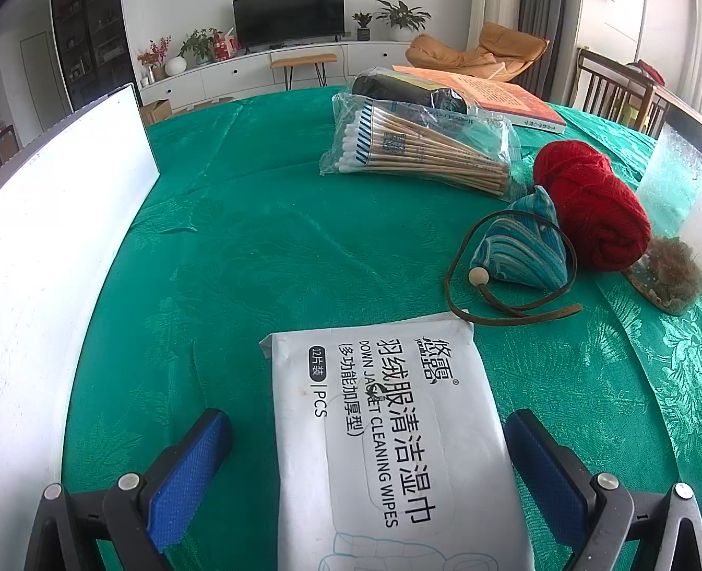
| depth to the spot at pixel (523, 415) (centimeters) | 9.1 |
| camera depth of the spot at pixel (182, 373) (centimeters) | 12.4 |
| estimated depth of the spot at pixel (383, 243) (centimeters) | 17.2 |
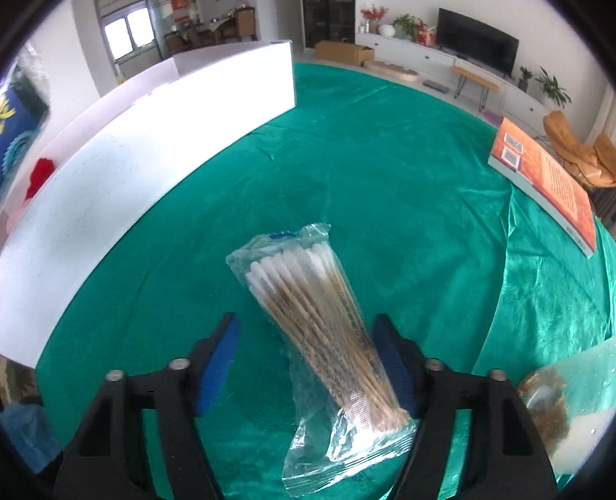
| depth to the spot at pixel (268, 279) (centimeters) | 11.9 |
| camera depth of the spot at pixel (215, 214) (centimeters) | 18.7 |
| estimated depth of the spot at pixel (456, 370) (centimeters) | 11.4 |
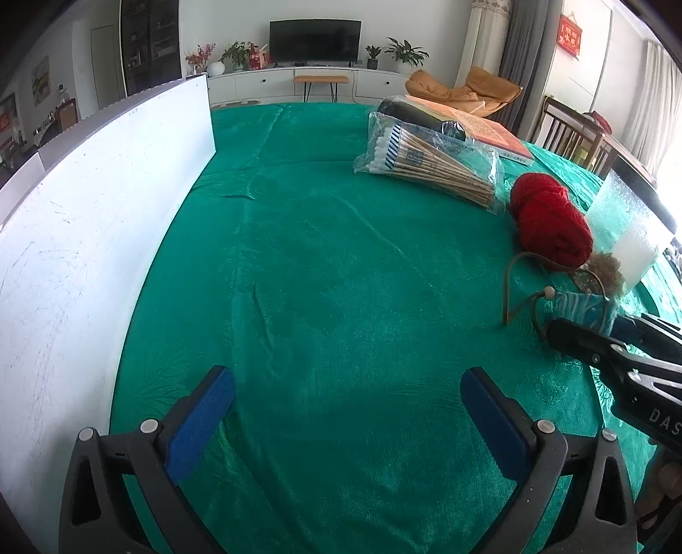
| depth to the spot at pixel (471, 257) (centimeters) | 17.5 |
| camera depth of the spot at pixel (522, 426) (centimeters) | 5.9 |
| estimated depth of the spot at pixel (271, 257) (centimeters) | 16.1 |
